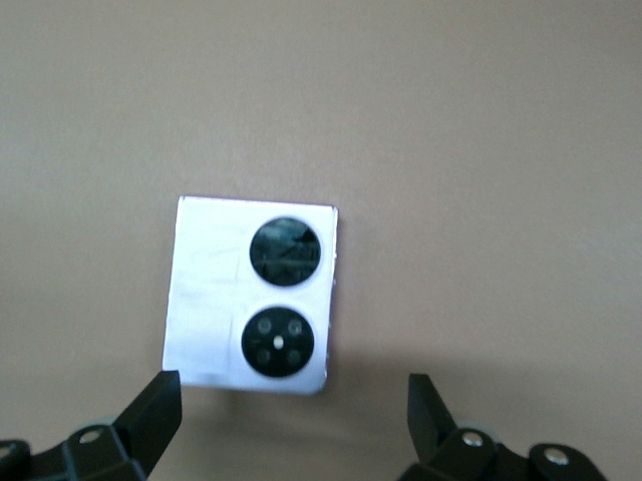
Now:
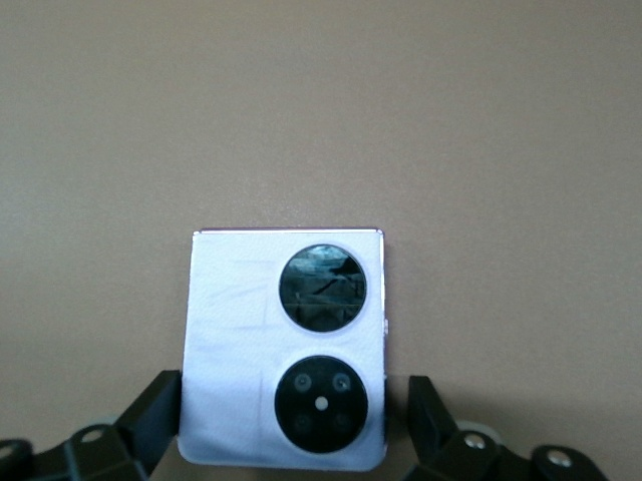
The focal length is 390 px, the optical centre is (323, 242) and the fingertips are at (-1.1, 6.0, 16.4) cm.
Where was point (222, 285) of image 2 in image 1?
[202, 245]
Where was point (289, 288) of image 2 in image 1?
[258, 250]
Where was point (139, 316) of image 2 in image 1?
[129, 267]
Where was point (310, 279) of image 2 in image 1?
[275, 244]
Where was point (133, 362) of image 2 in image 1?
[124, 304]
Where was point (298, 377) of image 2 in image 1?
[261, 321]
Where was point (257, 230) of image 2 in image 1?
[233, 201]
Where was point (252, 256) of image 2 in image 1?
[228, 223]
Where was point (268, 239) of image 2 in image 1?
[242, 210]
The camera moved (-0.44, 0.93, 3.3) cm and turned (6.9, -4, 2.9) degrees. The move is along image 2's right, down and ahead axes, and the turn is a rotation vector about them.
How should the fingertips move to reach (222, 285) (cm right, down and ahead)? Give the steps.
Match in image 1: (202, 245)
Lens distortion: small
With the camera's turn undone = (202, 245) rotated by (-6.9, 4, -2.9) degrees = (232, 297)
Parallax in y = 297 - 285 = 12 px
Pixels from centre = 297 - 242 = 55 px
Depth = (focal length * move down - pixels from centre * move ahead) / parallax = (390 * 0.93 - 55 * 3.3) / 12 = (362.7 - 181.5) / 12 = 181.2 / 12 = 15.1 cm
Right of the camera = (x - centre x) * depth / focal length = (222 - 323) * 15.1 / 390 = -3.9 cm
Down from the camera = (y - centre y) * depth / focal length = (285 - 242) * 15.1 / 390 = 1.7 cm
From the fingertips = (right, down, depth) - fingertips = (-3.9, 1.7, 15.1) - (-1.1, 6.0, 16.4) = (-2.8, -4.3, -1.3) cm
Between the fingers? no
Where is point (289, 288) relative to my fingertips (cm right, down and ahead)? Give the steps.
Match in image 1: (258, 250)
Lens distortion: small
With the camera's turn undone = (258, 250) rotated by (-6.9, 4, -2.9) degrees = (287, 300)
Parallax in y = 300 - 288 = 12 px
Pixels from centre = 300 - 242 = 58 px
Depth = (focal length * move down - pixels from centre * move ahead) / parallax = (390 * 0.93 - 58 * 3.3) / 12 = (362.7 - 191.4) / 12 = 171.3 / 12 = 14.3 cm
Right of the camera = (x - centre x) * depth / focal length = (289 - 323) * 14.3 / 390 = -1.2 cm
Down from the camera = (y - centre y) * depth / focal length = (288 - 242) * 14.3 / 390 = 1.7 cm
From the fingertips = (right, down, depth) - fingertips = (-1.2, 1.7, 14.3) - (-1.1, 6.0, 16.4) = (-0.1, -4.3, -2.1) cm
Between the fingers? no
